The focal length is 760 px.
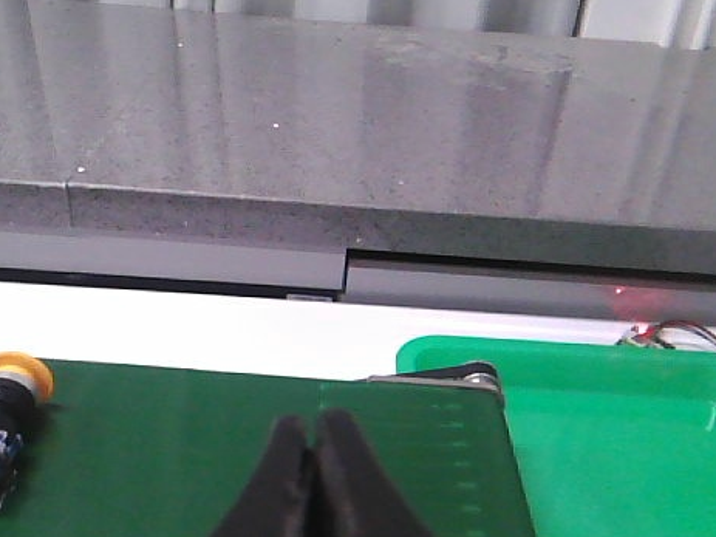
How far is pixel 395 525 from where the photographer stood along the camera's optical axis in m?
0.081

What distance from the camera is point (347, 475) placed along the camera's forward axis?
0.299 ft

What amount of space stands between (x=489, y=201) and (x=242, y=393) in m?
0.290

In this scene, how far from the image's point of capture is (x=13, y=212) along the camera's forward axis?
0.590m

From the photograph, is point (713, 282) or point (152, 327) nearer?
point (152, 327)

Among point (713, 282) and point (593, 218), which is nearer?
point (593, 218)

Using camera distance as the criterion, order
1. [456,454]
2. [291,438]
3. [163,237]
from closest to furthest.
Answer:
[291,438] → [456,454] → [163,237]

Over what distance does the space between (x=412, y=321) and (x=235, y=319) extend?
0.145 metres

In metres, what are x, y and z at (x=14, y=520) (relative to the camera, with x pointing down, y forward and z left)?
(0.113, 0.336, 0.154)

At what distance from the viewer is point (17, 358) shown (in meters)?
0.395

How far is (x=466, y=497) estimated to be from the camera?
0.377 metres

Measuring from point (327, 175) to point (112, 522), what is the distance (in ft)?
1.206

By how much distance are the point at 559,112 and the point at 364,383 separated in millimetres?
518

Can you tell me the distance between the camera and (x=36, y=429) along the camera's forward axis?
38.4 centimetres

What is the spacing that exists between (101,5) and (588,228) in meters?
0.815

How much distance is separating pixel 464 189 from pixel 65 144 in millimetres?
345

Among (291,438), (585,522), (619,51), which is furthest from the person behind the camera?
(619,51)

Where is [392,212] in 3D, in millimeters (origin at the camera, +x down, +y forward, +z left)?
(-44, 601, -27)

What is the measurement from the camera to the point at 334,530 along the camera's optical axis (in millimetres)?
81

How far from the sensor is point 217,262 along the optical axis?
634 millimetres

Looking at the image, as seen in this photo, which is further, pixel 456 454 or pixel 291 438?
pixel 456 454

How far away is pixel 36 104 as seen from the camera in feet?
2.381

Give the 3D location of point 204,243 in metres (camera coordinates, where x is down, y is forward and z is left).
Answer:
(-0.020, 0.623, 0.127)
